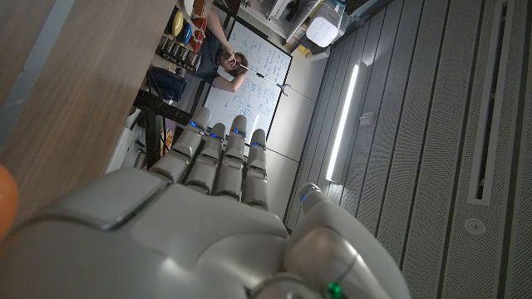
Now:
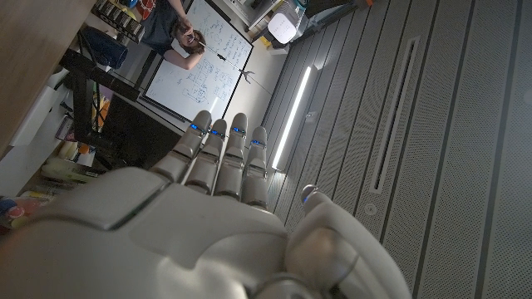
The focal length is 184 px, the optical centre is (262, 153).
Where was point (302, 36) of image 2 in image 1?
[344, 35]
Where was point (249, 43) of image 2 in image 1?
[288, 55]
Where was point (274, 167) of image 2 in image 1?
[328, 178]
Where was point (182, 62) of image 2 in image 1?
[228, 86]
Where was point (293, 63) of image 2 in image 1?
[336, 65]
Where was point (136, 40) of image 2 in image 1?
[194, 70]
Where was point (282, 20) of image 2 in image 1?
[321, 23]
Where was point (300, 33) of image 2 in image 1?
[342, 32]
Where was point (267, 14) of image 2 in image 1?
[304, 22]
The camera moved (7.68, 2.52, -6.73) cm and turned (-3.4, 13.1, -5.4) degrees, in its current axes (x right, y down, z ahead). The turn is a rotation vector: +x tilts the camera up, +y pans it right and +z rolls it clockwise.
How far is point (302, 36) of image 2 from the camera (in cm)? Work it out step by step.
Match in image 1: (344, 35)
Lens distortion: small, but non-square pixels can throw off triangulation
Depth ≈ 280.2 cm
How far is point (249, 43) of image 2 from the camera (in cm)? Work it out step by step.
Match in image 1: (288, 55)
Lens distortion: small, but non-square pixels can throw off triangulation
Depth ≈ 232.7 cm
